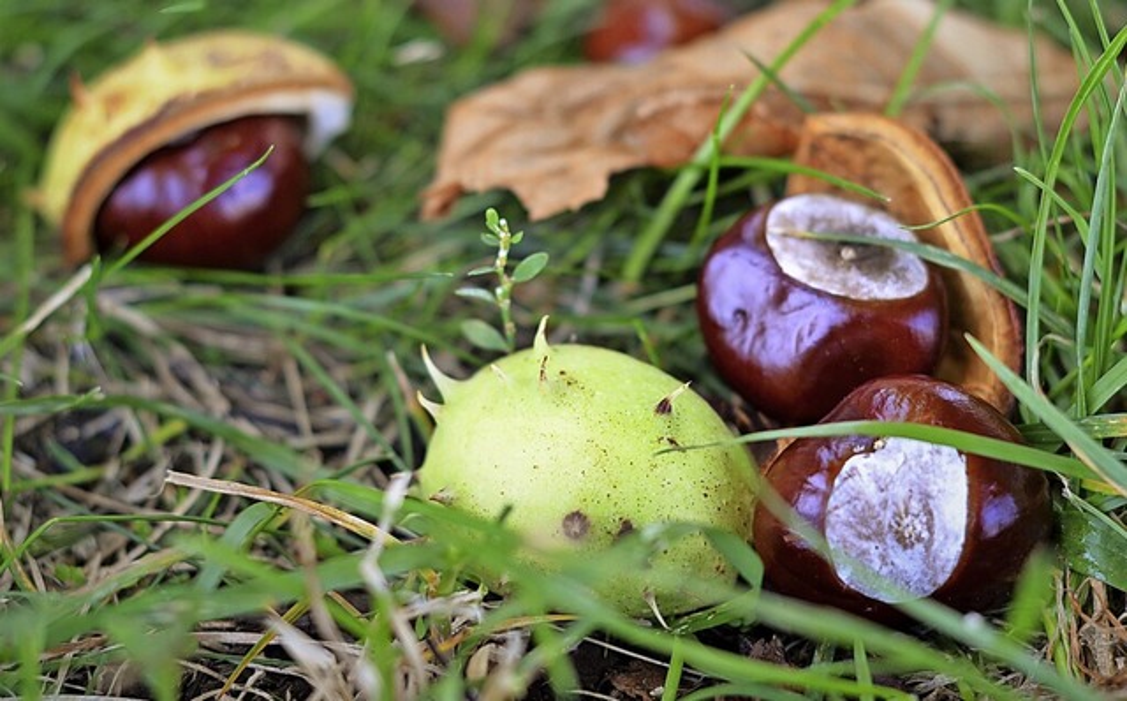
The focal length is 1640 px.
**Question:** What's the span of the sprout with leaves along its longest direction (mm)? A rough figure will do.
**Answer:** That's around 16 mm.

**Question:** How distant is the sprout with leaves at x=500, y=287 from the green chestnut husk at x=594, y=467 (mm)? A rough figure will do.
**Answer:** Approximately 31 mm.

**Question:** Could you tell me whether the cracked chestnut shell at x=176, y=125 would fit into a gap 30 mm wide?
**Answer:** No

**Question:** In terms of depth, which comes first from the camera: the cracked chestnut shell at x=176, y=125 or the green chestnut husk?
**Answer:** Closer: the green chestnut husk

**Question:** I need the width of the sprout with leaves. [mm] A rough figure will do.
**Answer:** Just about 10 mm.

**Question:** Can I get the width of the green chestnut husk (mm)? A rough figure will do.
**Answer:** Around 41 mm across.

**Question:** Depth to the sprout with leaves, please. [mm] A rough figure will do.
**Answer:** Roughly 206 mm.

